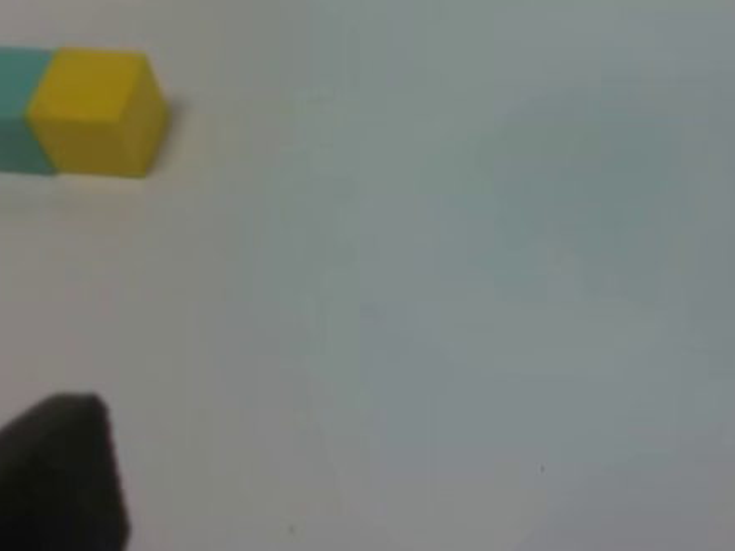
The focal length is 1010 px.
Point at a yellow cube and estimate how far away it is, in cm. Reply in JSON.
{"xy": [97, 113], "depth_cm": 42.4}
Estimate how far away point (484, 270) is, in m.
0.418
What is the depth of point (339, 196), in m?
0.447
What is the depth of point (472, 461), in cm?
36.6
